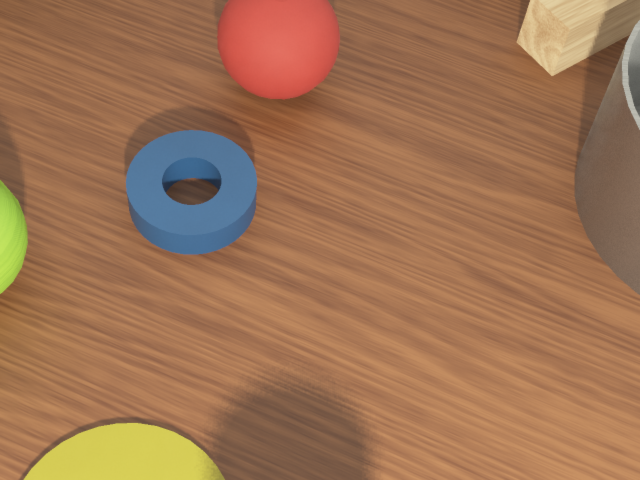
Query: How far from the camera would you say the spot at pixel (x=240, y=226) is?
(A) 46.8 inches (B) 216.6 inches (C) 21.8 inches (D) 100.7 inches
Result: (C) 21.8 inches
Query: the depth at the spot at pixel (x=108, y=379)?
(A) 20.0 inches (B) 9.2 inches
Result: (A) 20.0 inches
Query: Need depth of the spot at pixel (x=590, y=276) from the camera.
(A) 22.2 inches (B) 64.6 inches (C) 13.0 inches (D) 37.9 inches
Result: (A) 22.2 inches
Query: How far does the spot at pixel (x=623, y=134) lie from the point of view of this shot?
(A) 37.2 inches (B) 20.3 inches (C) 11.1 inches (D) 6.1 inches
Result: (B) 20.3 inches
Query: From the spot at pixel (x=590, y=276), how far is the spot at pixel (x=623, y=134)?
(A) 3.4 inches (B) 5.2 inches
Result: (A) 3.4 inches
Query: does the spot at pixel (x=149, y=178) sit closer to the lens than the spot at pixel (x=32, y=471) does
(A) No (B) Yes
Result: (A) No
